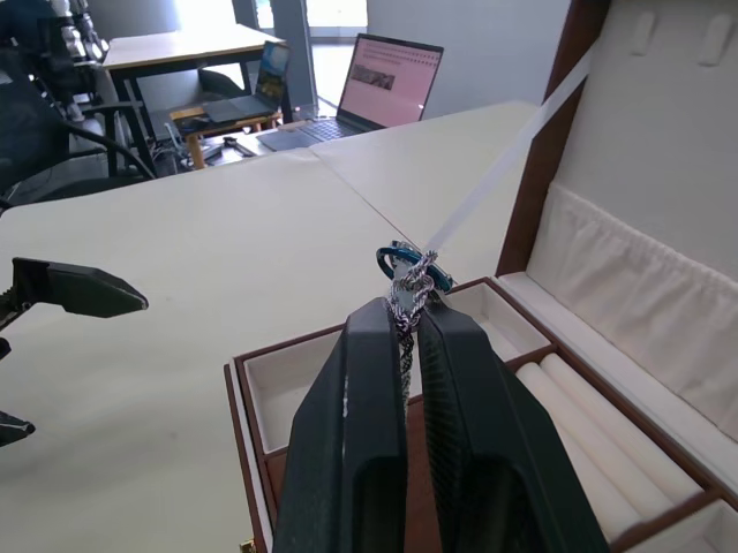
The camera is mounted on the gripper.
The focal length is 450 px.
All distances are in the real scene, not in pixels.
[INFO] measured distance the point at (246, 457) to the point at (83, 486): 118 millimetres.
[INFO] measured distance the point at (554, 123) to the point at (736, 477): 178 millimetres.
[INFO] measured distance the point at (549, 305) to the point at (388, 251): 180 millimetres.
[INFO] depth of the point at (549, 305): 255 millimetres.
